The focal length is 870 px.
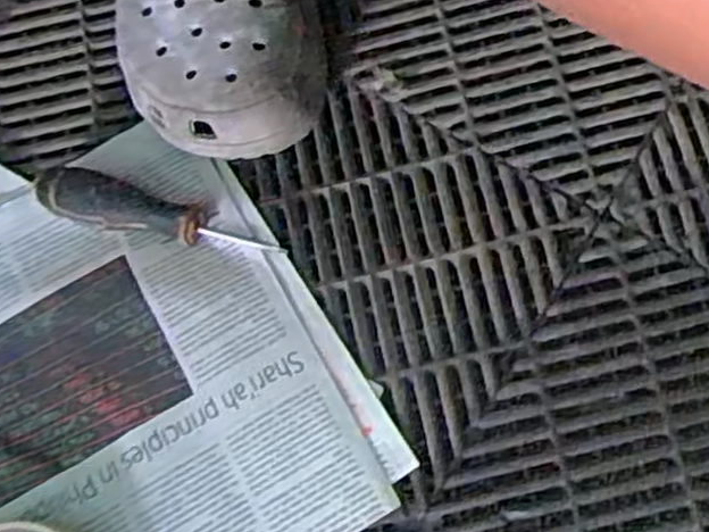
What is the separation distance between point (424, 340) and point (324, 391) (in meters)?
0.062

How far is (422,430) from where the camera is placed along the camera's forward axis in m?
0.478

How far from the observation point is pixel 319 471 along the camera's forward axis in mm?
476

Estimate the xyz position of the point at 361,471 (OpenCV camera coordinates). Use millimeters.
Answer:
(5, 110, 472)

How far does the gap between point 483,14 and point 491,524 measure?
12.37 inches

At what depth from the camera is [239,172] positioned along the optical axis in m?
0.549

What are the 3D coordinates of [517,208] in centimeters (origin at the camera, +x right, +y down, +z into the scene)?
(9.7, -3.4, 50.7)

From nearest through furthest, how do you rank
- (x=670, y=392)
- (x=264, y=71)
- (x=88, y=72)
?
1. (x=670, y=392)
2. (x=264, y=71)
3. (x=88, y=72)

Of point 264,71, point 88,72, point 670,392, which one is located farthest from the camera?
point 88,72

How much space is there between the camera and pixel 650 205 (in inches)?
19.29

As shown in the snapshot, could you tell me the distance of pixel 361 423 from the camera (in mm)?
481

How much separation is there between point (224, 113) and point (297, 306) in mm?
116

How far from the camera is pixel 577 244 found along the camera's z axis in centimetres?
49.1

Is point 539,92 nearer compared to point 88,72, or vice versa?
point 539,92

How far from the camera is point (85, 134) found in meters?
0.570

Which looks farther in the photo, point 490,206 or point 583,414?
point 490,206

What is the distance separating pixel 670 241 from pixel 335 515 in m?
0.240

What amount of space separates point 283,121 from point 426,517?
0.235 m

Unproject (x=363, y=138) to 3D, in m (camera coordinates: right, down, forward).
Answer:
(0.006, -0.079, 0.542)

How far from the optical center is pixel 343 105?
55.3 centimetres

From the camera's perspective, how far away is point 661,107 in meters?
0.507

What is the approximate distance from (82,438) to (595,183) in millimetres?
321

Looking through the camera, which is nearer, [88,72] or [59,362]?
[59,362]
